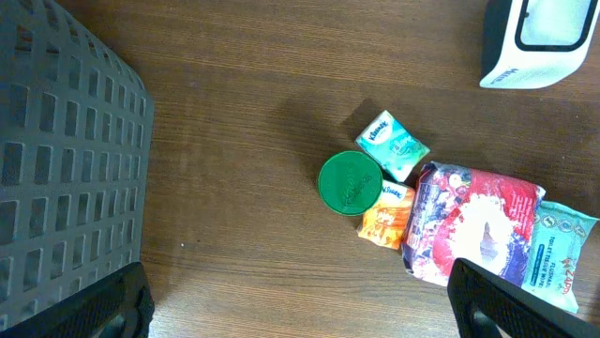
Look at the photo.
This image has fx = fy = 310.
1. Along the line the hand is pointing, how far ahead of the fingertips does the grey basket at (78,104) lie?
[A] 17 centimetres
[B] 33 centimetres
[C] 9 centimetres
[D] 4 centimetres
A
2. I want to point straight at the grey basket at (78,104). In my camera view, up or down?
[A] down
[B] up
B
3. Along the gripper's pointing direction, how far is the fingertip plane from the green lid at (351,179)?
[A] 14 centimetres
[B] 20 centimetres
B
4. tool tip to the mint-green packet at (563,226), distance please
[A] 39 centimetres
[B] 75 centimetres
[C] 143 centimetres
A
5. So if I just push forward from here, do I pass within 5 centimetres of the green lid at (351,179)?
[A] No
[B] Yes
A
